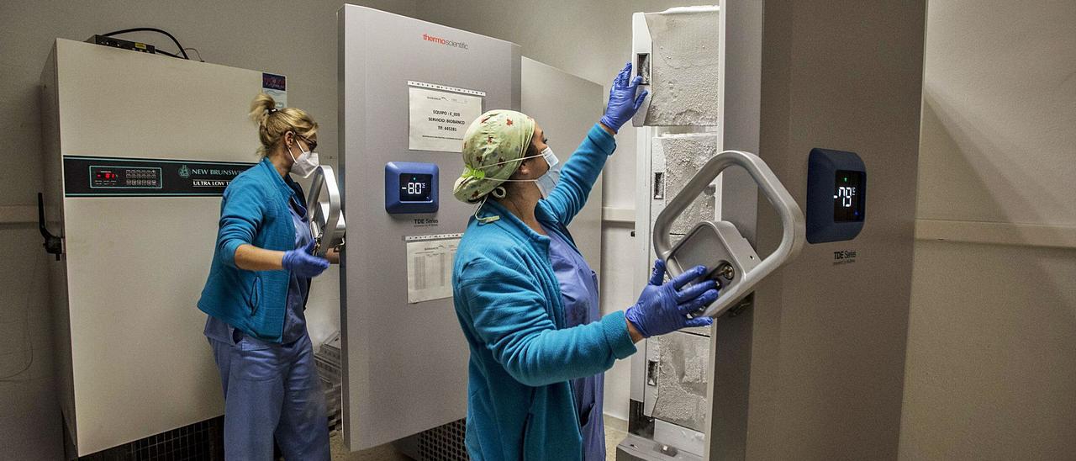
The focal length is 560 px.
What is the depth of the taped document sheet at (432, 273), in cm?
198.4
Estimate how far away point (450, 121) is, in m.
1.954
